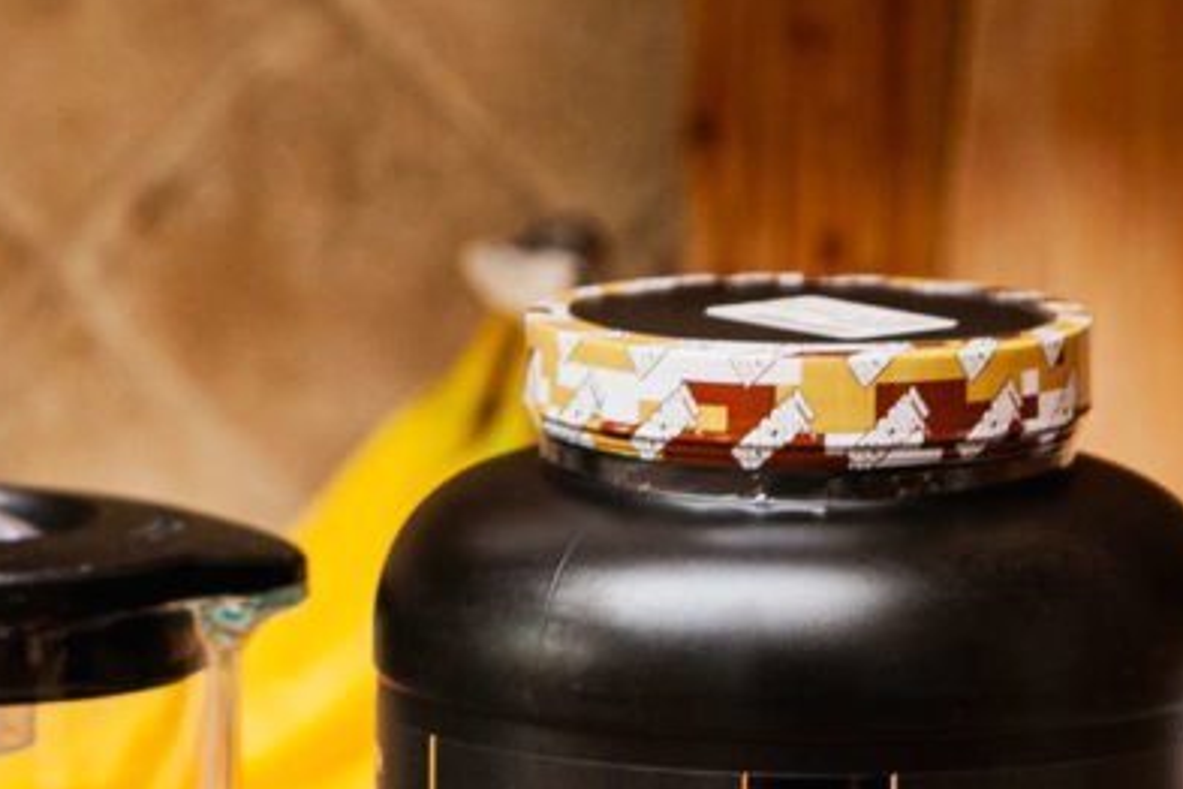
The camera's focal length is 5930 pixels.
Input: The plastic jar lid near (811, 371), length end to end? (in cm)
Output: Somewhere around 11.4 cm.
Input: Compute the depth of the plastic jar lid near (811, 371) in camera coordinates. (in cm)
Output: About 119.3 cm from the camera.
